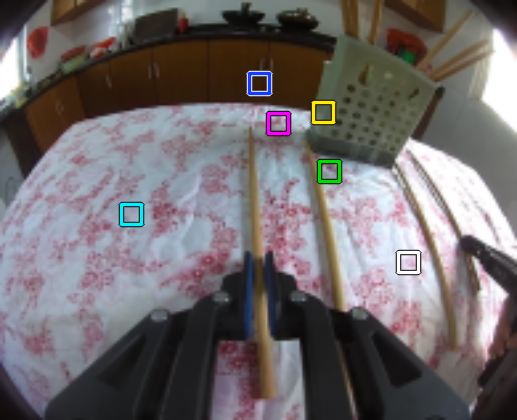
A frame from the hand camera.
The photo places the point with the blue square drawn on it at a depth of 111.0 cm.
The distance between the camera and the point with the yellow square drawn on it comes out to 18.7 cm.
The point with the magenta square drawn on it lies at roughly 26.1 cm from the camera.
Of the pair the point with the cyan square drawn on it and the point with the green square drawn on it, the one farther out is the point with the green square drawn on it.
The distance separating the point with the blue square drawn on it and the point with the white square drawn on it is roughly 132.0 cm.
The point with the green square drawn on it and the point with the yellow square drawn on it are 6.6 cm apart.
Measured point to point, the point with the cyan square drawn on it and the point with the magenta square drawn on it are 22.0 cm apart.
